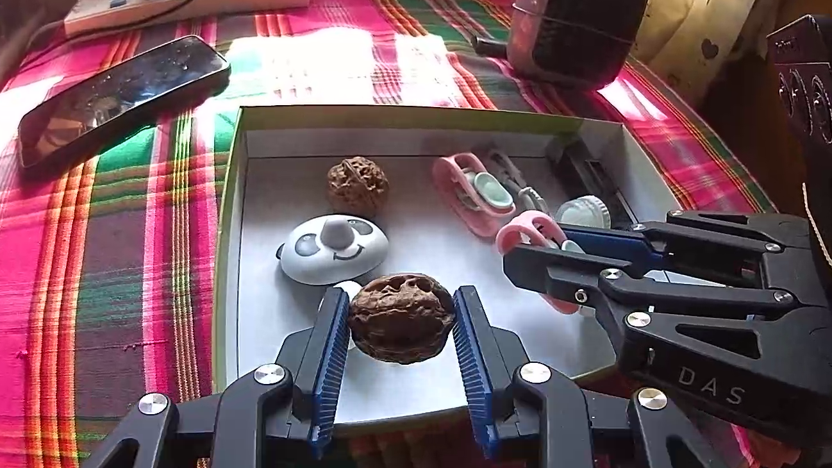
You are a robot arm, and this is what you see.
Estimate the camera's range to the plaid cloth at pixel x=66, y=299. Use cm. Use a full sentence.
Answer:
From the lens, the plaid cloth at pixel x=66, y=299 is about 13.0 cm away.
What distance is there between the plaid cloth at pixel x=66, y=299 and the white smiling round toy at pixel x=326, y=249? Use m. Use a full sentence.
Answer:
The real-world distance between the plaid cloth at pixel x=66, y=299 and the white smiling round toy at pixel x=326, y=249 is approximately 0.130 m.
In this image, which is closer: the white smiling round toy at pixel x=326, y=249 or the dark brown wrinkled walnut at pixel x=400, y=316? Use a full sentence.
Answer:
Out of the white smiling round toy at pixel x=326, y=249 and the dark brown wrinkled walnut at pixel x=400, y=316, closest to the camera is the dark brown wrinkled walnut.
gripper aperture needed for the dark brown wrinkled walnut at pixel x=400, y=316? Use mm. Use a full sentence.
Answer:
The real width of the dark brown wrinkled walnut at pixel x=400, y=316 is roughly 30 mm.
